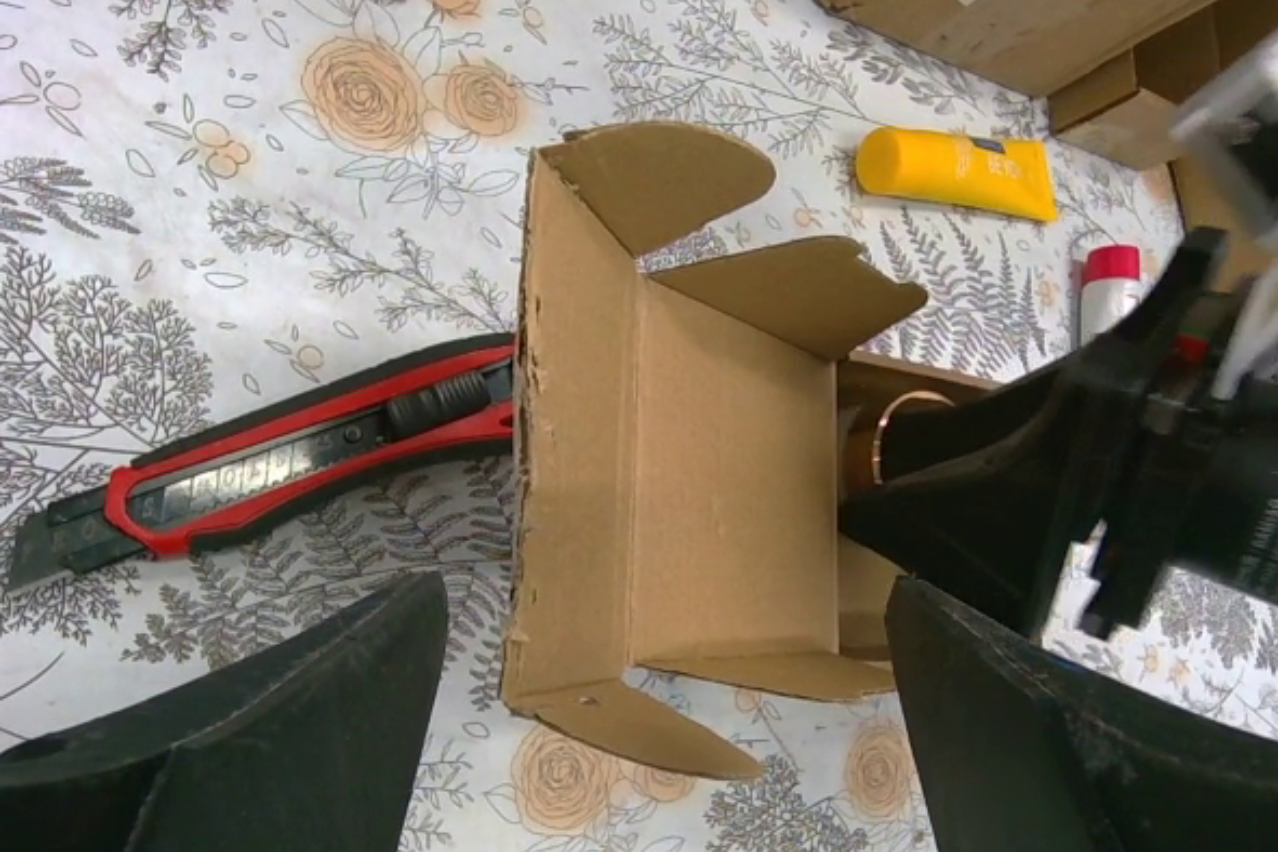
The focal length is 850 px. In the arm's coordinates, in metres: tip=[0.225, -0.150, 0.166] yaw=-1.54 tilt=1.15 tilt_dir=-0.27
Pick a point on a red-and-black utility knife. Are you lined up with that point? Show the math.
Red-and-black utility knife: at (213, 489)
Spot straight below the gripper: (584, 606)
Gap right in the picture ≈ -0.063 m
Gap up in the picture ≈ 0.033 m
Picture right, in the arm's axes = (cos(yaw), sin(yaw)) = (cos(-1.54), sin(-1.54)) = (0.031, -1.000)
Picture up, in the arm's axes = (-sin(yaw), cos(yaw)) = (1.000, 0.031)
Move = gap right × picture right + gap up × picture up = -0.063 × (0.031, -1.000) + 0.033 × (1.000, 0.031) = (0.031, 0.064) m
New position = tip + move = (0.225, -0.150) + (0.031, 0.064) = (0.256, -0.086) m
Length of the move = √(0.031² + 0.064²) = 0.071 m
Lined up (within 0.02 m)? 0.071 ≥ 0.02, so no
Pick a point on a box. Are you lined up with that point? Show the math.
Box: at (675, 435)
Spot straight below the gripper: (584, 606)
Gap right in the picture ≈ 0.036 m
Gap up in the picture ≈ 0.046 m
Picture right, in the arm's axes = (cos(yaw), sin(yaw)) = (cos(-1.54), sin(-1.54)) = (0.031, -1.000)
Picture up, in the arm's axes = (-sin(yaw), cos(yaw)) = (1.000, 0.031)
Move = gap right × picture right + gap up × picture up = 0.036 × (0.031, -1.000) + 0.046 × (1.000, 0.031) = (0.047, -0.035) m
New position = tip + move = (0.225, -0.150) + (0.047, -0.035) = (0.272, -0.185) m
Length of the move = √(0.047² + (-0.035)²) = 0.059 m
Lined up (within 0.02 m)? 0.059 ≥ 0.02, so no
